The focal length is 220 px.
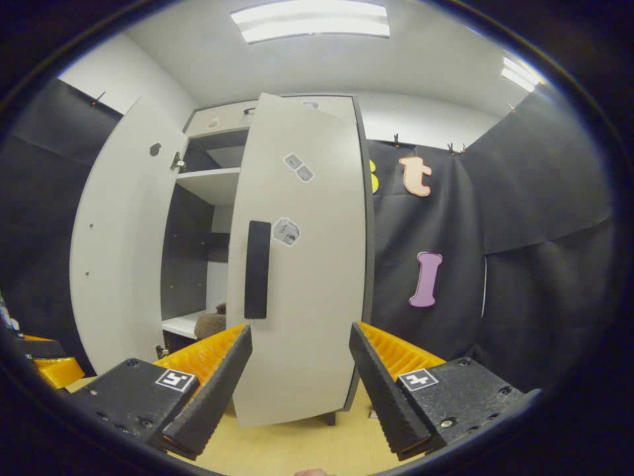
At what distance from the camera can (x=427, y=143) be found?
1.202 metres

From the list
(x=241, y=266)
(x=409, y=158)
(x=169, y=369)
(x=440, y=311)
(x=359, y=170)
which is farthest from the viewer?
(x=409, y=158)

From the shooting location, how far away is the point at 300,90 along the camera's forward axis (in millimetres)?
1543

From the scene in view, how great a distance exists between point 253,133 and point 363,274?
0.416 meters

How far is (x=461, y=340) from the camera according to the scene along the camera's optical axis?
779 millimetres

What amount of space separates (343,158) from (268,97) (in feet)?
0.954

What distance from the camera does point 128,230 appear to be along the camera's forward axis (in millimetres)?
319

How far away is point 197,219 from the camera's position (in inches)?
24.32

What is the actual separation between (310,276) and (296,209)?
0.473 ft

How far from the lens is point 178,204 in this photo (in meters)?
0.512

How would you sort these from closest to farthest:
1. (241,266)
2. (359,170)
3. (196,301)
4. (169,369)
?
(169,369) < (241,266) < (359,170) < (196,301)

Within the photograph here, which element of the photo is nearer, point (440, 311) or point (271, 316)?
point (271, 316)

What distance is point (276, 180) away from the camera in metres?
0.401

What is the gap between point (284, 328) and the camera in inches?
13.85

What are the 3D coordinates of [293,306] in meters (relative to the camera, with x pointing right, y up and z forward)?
(-0.041, -0.140, 0.363)

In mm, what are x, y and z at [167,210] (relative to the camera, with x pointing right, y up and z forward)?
(-393, 86, 455)

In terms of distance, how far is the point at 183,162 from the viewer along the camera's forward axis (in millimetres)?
499

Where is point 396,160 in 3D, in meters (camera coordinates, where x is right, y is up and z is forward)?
(0.486, 0.525, 1.131)

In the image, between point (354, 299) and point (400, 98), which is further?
point (400, 98)

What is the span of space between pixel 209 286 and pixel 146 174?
1.599 ft

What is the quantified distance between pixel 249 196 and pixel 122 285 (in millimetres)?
355

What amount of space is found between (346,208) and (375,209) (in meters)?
0.646

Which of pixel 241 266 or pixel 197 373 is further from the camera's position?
pixel 241 266
